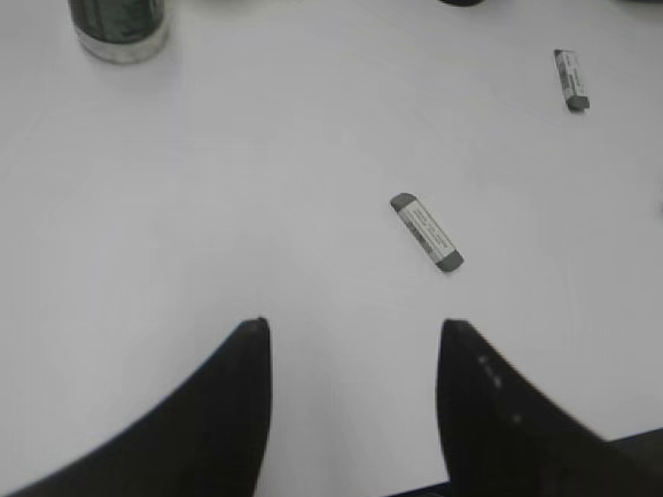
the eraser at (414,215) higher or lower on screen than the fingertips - Higher.
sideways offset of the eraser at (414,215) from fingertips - Right by 47 millimetres.
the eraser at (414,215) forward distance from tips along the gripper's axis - 264 millimetres.
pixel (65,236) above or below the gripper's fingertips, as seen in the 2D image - Above.
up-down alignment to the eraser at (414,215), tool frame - Down by 71 millimetres.
